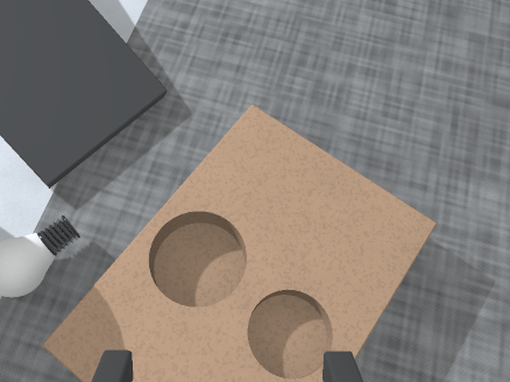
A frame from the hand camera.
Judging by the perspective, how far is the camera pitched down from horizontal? around 67 degrees
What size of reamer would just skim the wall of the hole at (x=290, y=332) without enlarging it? around 3.0 cm
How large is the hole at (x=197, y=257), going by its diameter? around 3.6 cm
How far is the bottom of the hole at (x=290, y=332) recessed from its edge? around 1.0 cm
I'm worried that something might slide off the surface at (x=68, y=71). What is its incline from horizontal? around 21 degrees
